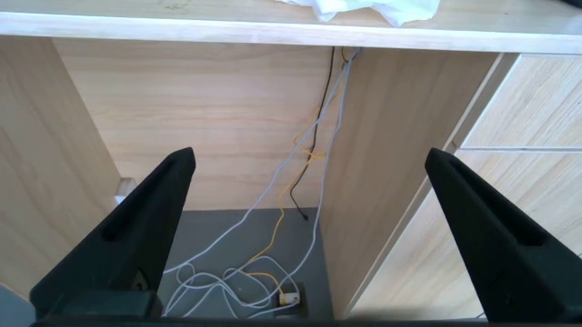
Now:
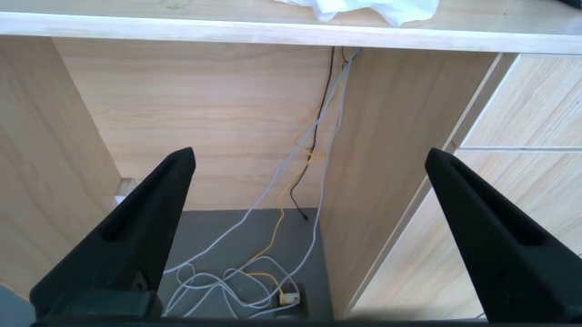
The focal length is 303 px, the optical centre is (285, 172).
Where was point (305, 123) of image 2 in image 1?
[305, 122]
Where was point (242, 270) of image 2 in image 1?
[242, 270]
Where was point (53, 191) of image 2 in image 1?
[52, 191]
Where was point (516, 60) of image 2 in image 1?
[517, 60]
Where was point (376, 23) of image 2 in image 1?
[377, 23]
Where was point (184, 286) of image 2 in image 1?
[183, 286]
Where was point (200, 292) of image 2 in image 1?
[200, 291]
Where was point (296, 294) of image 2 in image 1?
[296, 294]
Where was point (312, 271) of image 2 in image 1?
[312, 270]
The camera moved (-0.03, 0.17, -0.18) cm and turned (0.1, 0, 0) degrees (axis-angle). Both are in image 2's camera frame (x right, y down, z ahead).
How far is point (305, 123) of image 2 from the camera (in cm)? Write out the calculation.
Match in image 1: (305, 122)
Lens distortion: small
With the camera's turn undone = (305, 122) rotated by (-0.1, 0, 0) degrees = (305, 123)
Shift in x = 305 - 305 = 0 px, too small to triangulate
Estimated depth ~ 90.3 cm
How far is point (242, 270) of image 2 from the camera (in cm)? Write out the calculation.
Match in image 1: (242, 270)
Lens distortion: small
With the camera's turn undone = (242, 270) rotated by (-0.1, 0, 0) degrees = (242, 271)
Shift in y = 271 - 270 = 1 px, too small to triangulate
Estimated depth ~ 105.0 cm
